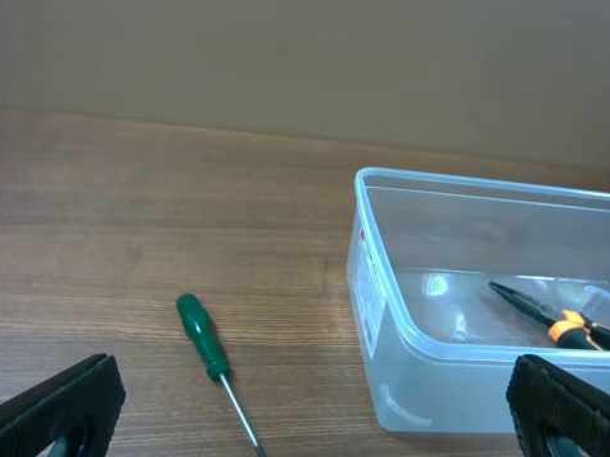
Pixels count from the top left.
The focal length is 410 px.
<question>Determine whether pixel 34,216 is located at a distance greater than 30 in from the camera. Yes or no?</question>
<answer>No.</answer>
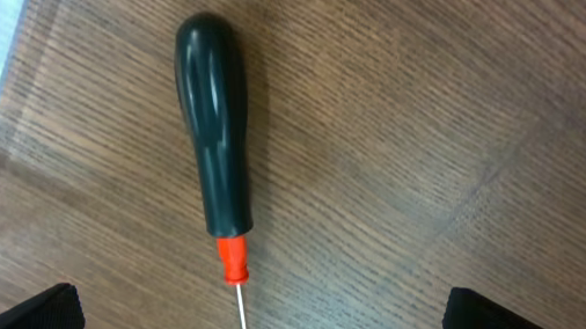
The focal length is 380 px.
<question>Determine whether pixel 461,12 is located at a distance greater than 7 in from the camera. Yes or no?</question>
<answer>No.</answer>
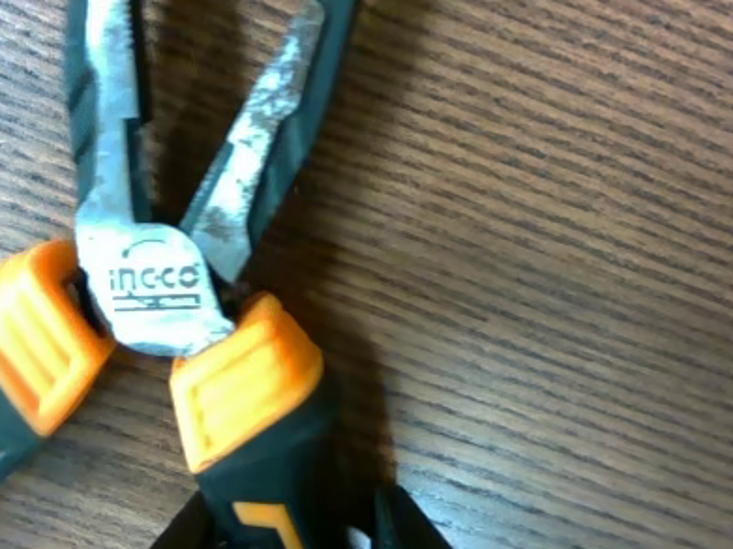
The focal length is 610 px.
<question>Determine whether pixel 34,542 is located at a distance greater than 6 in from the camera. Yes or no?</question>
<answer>No.</answer>
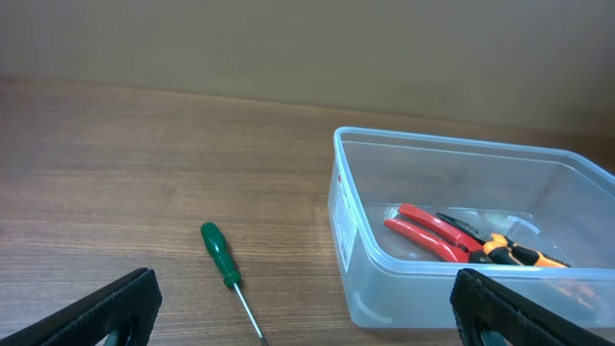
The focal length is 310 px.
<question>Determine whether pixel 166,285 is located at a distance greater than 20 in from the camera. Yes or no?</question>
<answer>No.</answer>
